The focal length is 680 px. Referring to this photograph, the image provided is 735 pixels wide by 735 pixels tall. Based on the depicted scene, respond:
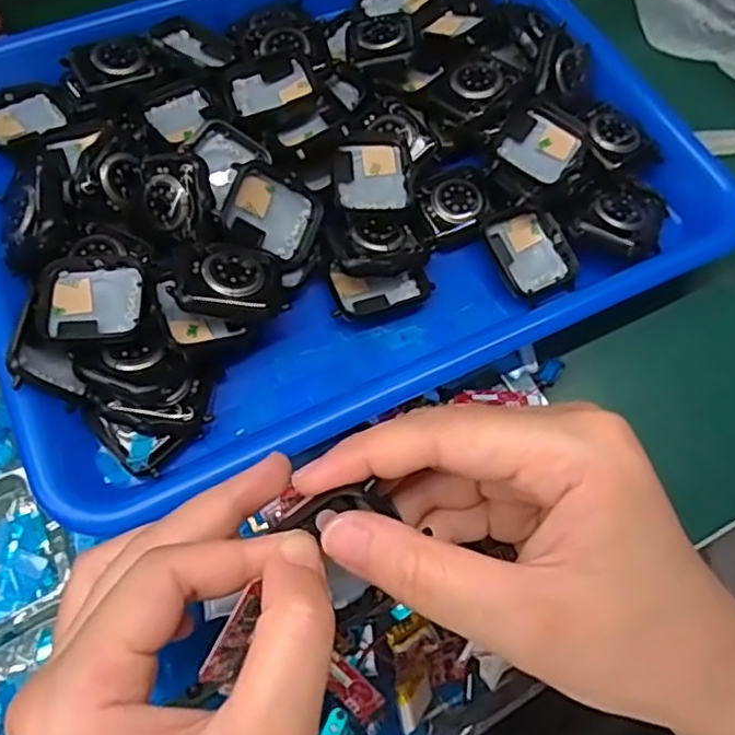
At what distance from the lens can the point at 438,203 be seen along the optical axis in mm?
315

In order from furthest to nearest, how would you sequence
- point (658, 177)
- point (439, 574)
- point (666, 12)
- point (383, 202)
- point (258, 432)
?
point (666, 12), point (658, 177), point (383, 202), point (258, 432), point (439, 574)

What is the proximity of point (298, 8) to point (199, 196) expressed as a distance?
0.455 ft

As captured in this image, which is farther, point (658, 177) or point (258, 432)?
point (658, 177)

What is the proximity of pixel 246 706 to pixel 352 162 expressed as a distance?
0.229 meters

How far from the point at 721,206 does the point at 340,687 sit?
0.266 m

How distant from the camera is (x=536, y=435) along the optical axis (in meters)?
0.178

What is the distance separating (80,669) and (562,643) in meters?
0.112

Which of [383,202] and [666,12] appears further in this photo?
[666,12]

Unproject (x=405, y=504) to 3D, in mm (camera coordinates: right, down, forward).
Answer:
(11, 42, 216)

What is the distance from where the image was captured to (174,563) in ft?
0.574

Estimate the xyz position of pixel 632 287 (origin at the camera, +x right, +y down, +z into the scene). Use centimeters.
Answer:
(12.1, -3.7, 31.9)

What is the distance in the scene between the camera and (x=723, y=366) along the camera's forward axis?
35.3 cm

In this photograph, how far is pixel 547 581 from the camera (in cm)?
17.5

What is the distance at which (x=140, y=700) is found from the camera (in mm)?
159

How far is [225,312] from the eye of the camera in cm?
26.7

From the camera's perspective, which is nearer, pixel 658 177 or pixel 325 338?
pixel 325 338

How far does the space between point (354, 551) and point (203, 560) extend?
0.040 m

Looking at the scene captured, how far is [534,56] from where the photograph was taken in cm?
33.7

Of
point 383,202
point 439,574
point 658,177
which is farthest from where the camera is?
point 658,177

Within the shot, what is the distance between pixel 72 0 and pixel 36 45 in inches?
33.46

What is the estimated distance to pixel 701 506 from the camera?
35.1cm

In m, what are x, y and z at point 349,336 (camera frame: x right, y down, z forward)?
(-0.008, -0.014, 0.297)
